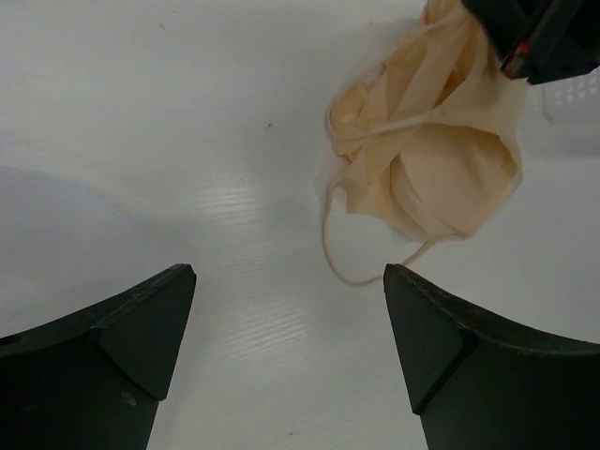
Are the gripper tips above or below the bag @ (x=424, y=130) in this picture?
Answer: below
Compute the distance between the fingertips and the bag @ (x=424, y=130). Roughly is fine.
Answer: about 22 centimeters
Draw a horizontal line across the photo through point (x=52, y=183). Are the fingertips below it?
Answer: yes
